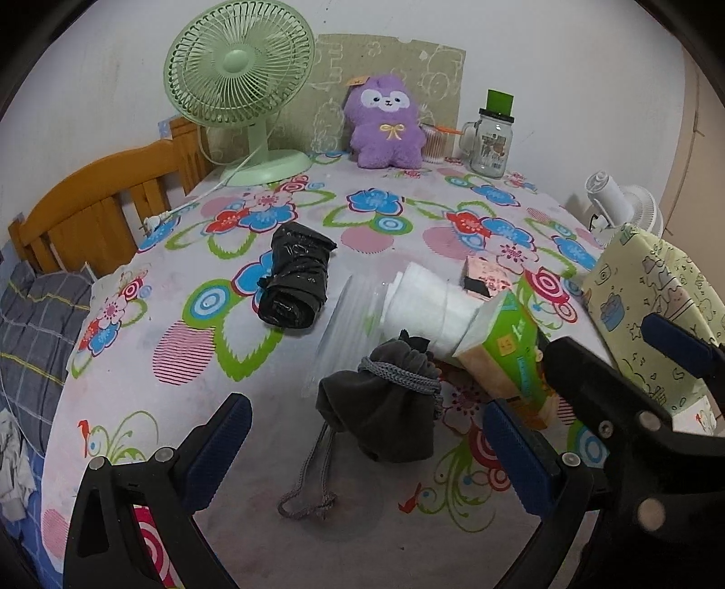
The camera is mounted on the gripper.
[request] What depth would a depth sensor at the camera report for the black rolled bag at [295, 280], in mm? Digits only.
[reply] 178
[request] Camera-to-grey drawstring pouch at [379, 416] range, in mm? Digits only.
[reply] 115
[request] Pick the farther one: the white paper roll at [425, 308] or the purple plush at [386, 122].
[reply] purple plush
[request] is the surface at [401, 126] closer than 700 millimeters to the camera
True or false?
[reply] true
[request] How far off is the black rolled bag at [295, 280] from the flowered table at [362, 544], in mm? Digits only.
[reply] 160
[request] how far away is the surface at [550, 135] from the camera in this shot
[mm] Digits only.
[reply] 504
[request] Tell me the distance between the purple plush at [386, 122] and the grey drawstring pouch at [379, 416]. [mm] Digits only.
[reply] 472
